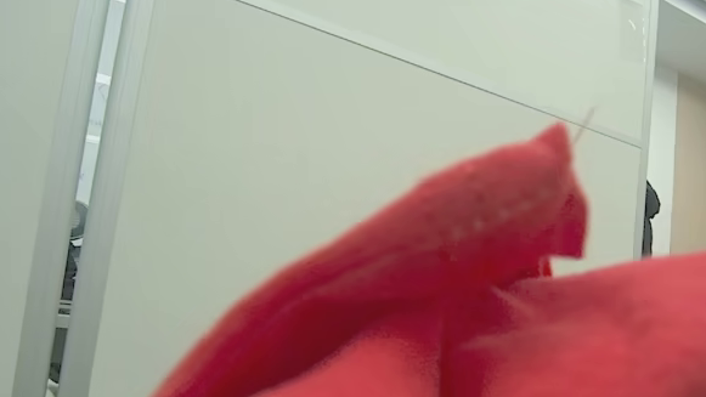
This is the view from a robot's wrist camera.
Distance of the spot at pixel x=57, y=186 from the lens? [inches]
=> Looks like 32.5 inches.
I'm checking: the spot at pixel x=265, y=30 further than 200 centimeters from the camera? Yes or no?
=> no
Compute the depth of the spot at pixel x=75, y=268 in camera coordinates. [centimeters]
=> It's about 81.9 centimeters away.
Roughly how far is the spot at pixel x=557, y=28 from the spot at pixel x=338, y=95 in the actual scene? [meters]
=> Roughly 0.530 meters.
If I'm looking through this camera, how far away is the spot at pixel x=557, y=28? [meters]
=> That's 1.230 meters.
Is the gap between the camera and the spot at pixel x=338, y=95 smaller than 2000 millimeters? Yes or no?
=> yes
